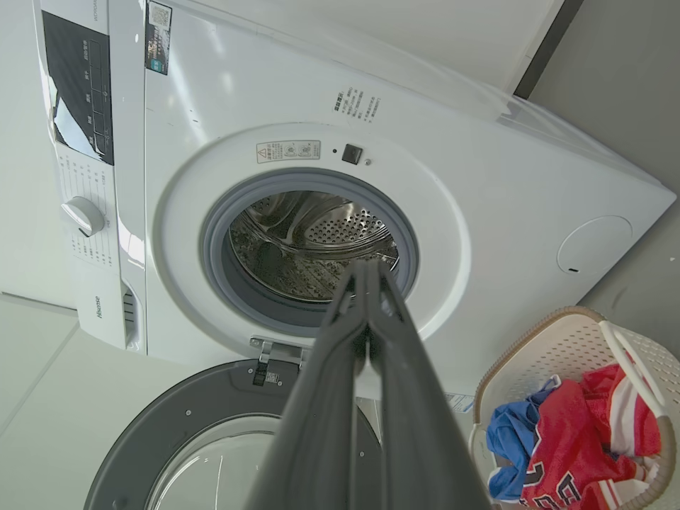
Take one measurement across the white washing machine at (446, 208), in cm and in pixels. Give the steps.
True size ≈ 86.5 cm
Endpoints: (71, 253), (660, 184)
Size in the image = √((660 - 71)² + (253 - 184)²) = 593 px
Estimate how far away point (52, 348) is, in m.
1.321
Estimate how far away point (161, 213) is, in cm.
48.1
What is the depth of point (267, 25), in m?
0.369
